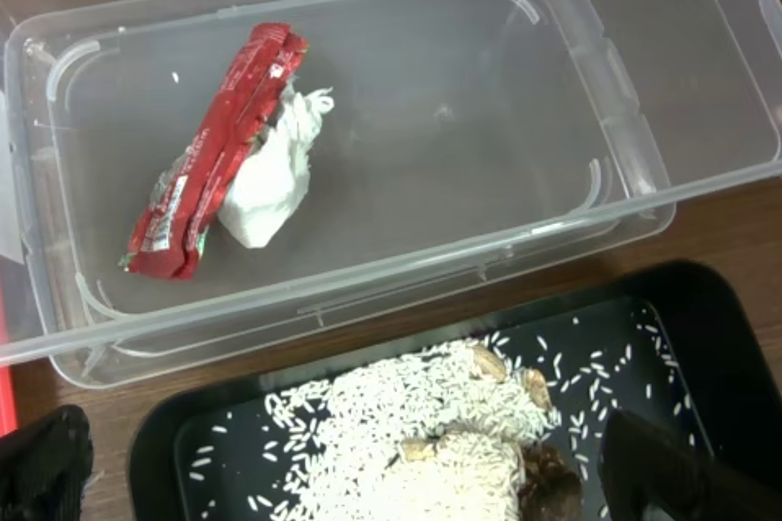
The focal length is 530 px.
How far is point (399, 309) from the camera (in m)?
0.253
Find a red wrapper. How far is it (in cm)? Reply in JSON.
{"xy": [165, 245], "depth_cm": 20.7}
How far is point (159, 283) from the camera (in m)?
0.241
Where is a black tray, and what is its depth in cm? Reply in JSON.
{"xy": [670, 306], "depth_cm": 26.2}
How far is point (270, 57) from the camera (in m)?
0.244
